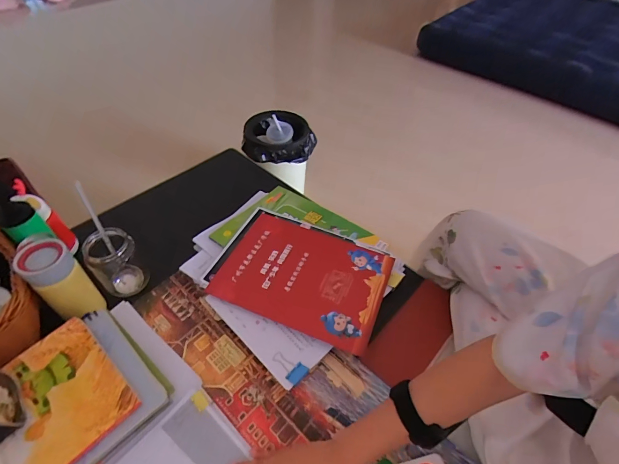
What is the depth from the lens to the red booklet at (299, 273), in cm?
62.2
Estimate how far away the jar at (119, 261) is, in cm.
58.4
